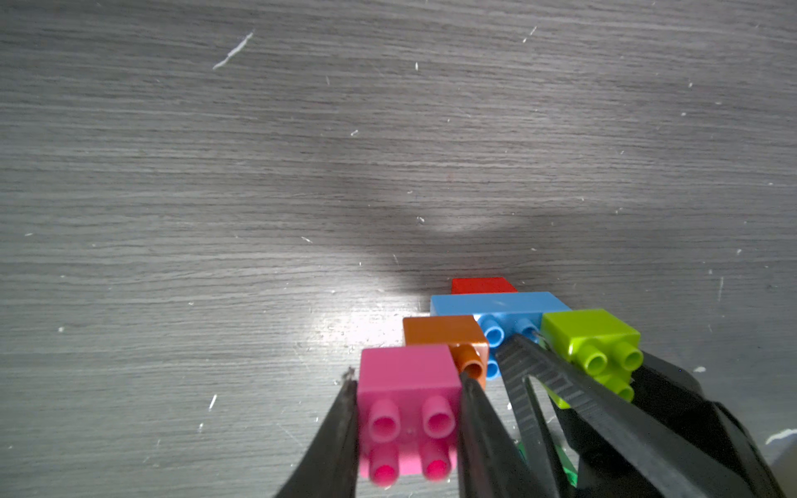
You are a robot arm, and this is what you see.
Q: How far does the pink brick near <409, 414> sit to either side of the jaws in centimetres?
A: right 0.1
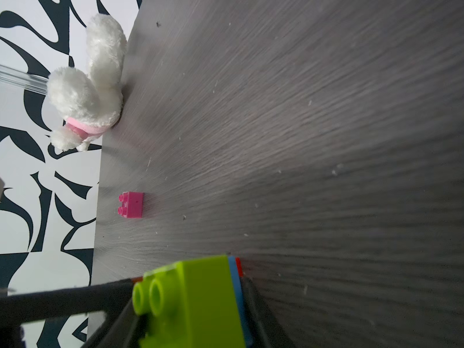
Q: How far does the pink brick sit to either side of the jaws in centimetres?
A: left 9.5
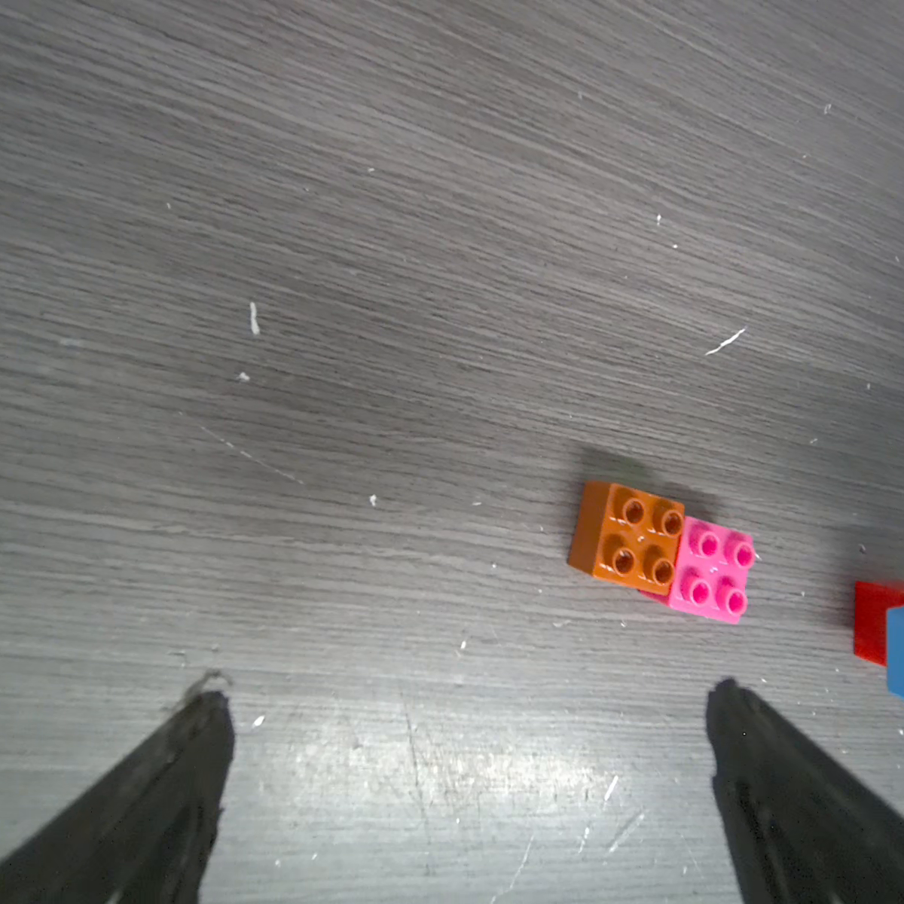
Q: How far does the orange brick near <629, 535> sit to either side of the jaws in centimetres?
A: right 5.7
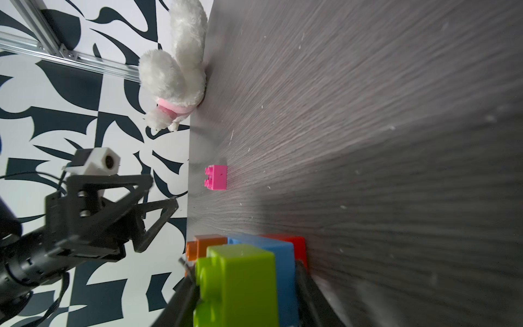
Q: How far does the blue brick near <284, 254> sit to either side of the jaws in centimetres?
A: right 1.3
